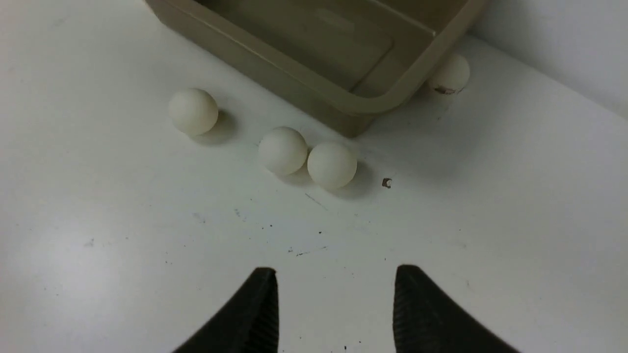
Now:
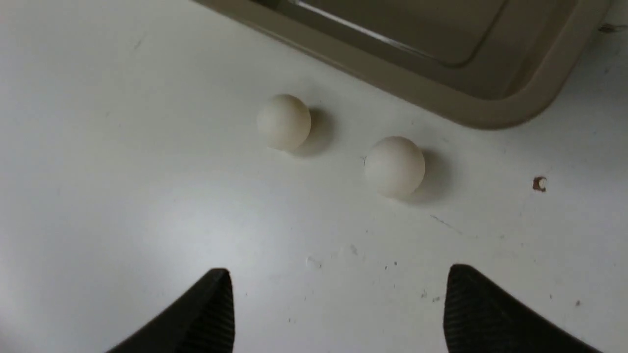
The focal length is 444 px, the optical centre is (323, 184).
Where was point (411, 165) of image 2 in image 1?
[297, 148]
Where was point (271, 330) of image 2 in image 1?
[151, 276]
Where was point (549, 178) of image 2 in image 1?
[393, 180]
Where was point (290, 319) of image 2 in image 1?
[172, 268]
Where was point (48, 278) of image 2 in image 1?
out of view
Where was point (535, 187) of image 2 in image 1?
[383, 184]
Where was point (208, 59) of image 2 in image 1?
[131, 48]
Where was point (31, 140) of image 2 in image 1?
out of view
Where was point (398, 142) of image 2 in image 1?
[289, 131]
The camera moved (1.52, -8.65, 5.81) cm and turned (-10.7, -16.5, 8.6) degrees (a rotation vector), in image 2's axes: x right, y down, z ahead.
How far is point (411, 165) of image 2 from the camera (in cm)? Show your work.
In image 1: (297, 148)
Lens distortion: small
Without the rotation = (297, 148) rotated by (10.7, 16.5, -8.6) degrees = (416, 55)
Parallax in y = 55 − 165 = -110 px
Pixels from centre = 55 − 184 = -129 px
Depth = (focal length × move down − pixels from centre × move ahead) / parallax = (444 × (-8.65) − (-129) × 5.81) / (-110) = (-3840.6 − (-749.49)) / (-110) = -3091.11 / (-110) = 28.1 cm
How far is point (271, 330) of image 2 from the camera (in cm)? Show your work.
In image 1: (151, 276)
Lens distortion: small
Without the rotation = (151, 276) rotated by (10.7, 16.5, -8.6) degrees = (297, 202)
Parallax in y = 202 − 330 = -128 px
Pixels from centre = 202 − 184 = 18 px
Depth = (focal length × move down − pixels from centre × move ahead) / parallax = (444 × (-8.65) − 18 × 5.81) / (-128) = (-3840.6 − 104.58) / (-128) = -3945.18 / (-128) = 30.8 cm
